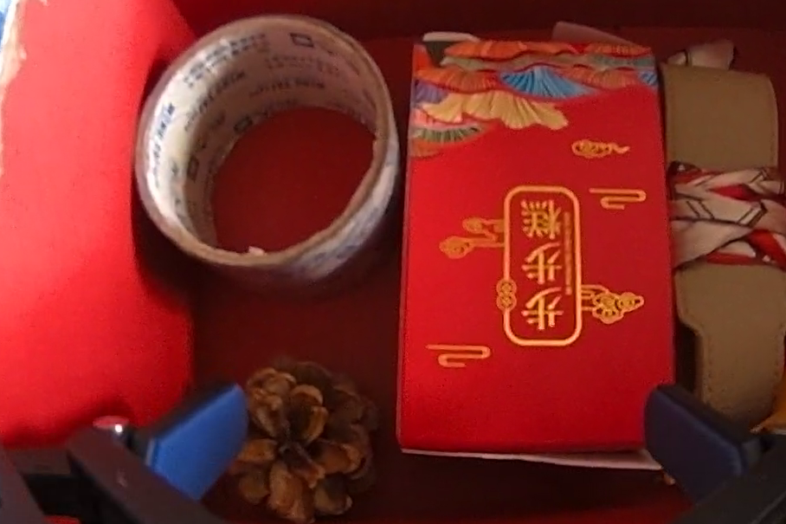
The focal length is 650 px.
Prompt: Rotate the picture 90 degrees anticlockwise: which edge, bottom or top, is the small red carton at (538, 264) now closer to?
(A) top (B) bottom
Response: (A)

Prompt: With col = int(2 * x / width), which index would the small red carton at (538, 264) get, column 1 or column 0?
(A) column 0 (B) column 1
Response: (B)

